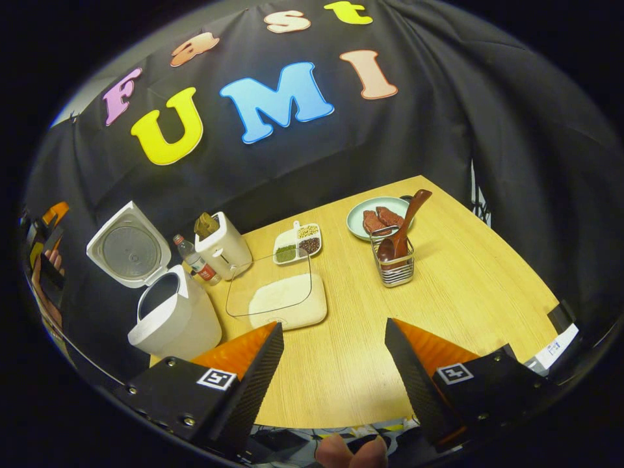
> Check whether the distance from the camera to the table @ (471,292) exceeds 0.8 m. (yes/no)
no
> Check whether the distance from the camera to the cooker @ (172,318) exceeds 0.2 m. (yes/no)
yes
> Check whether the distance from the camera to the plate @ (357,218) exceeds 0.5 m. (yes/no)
yes
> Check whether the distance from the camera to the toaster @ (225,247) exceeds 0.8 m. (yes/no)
no
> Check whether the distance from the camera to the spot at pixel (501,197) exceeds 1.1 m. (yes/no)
no
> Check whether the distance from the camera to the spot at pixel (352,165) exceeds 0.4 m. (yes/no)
yes
